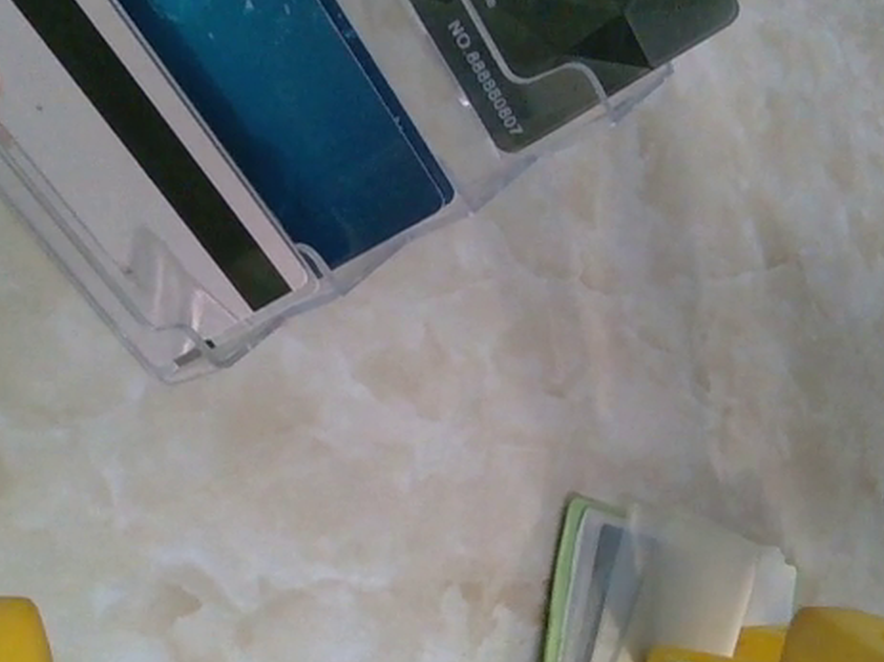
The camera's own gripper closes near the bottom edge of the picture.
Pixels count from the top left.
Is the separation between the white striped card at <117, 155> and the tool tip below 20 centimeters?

yes

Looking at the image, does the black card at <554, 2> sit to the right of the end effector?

yes

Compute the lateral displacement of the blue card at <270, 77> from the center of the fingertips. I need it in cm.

Estimate: 2.9 centimeters to the left.

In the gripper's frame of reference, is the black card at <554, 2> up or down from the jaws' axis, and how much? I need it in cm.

Go 7.2 centimeters up.

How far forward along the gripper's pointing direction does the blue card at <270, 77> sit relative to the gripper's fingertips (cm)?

9.0 centimeters or so.

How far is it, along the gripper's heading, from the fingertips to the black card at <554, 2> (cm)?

Roughly 9.8 centimeters.

